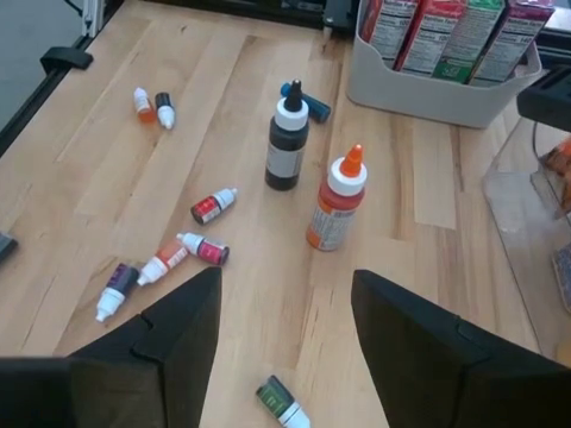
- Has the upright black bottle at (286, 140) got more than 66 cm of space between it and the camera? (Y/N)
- N
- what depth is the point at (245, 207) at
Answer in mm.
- around 377 mm
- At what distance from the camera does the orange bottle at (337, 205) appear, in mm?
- around 301 mm
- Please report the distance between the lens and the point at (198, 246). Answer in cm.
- around 33.0 cm
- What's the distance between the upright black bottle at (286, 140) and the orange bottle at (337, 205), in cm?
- around 7.7 cm
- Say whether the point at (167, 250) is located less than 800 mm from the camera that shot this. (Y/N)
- Y
